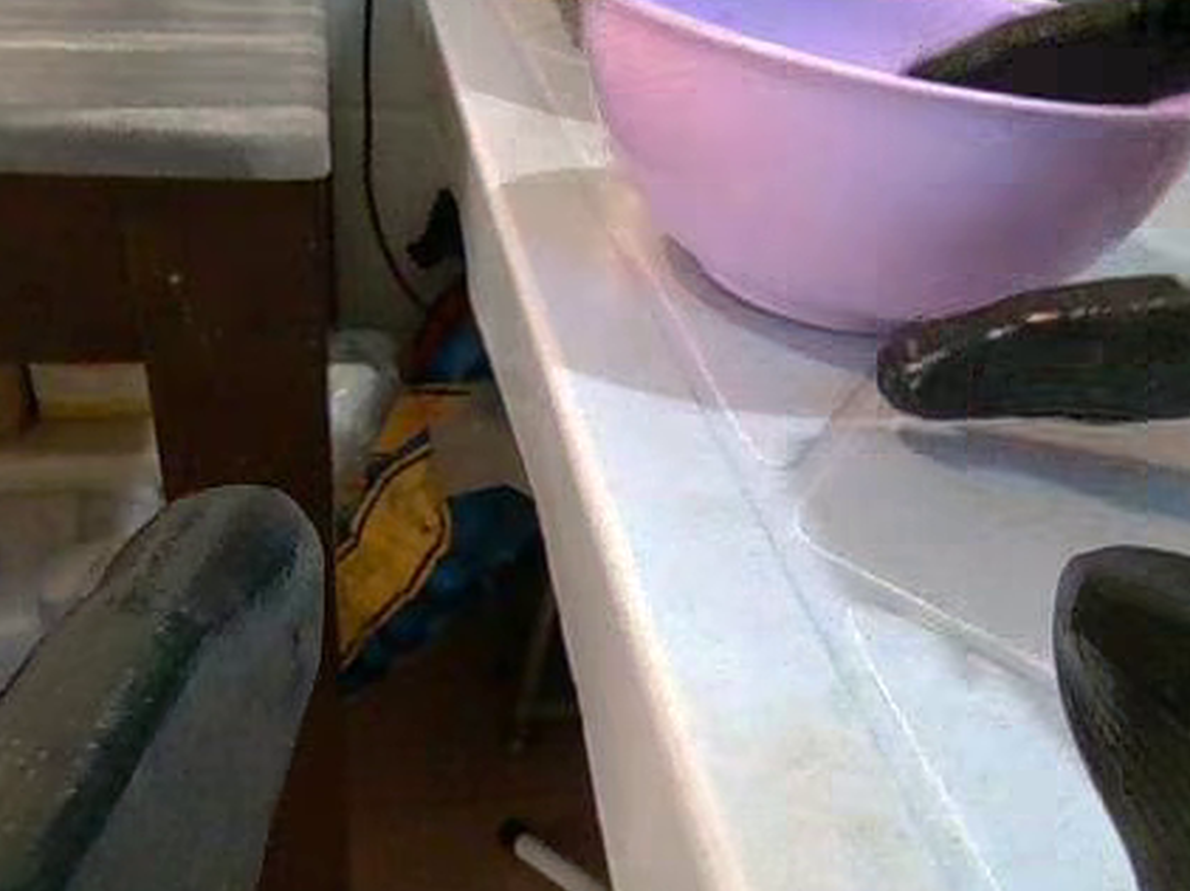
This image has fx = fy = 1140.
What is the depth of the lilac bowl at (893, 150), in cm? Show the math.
Physical size ≈ 11.6 cm
Endpoints: (596, 91), (1155, 203)
Size in pixels = √((1155 - 596)² + (203 - 91)²) = 570 px
Distance = focal length × physical size / size in pixels = 1140 × 11.6 / 570 = 23.2 cm
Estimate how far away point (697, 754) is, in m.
0.152
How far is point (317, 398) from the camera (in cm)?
41.2
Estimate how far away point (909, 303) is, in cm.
23.4
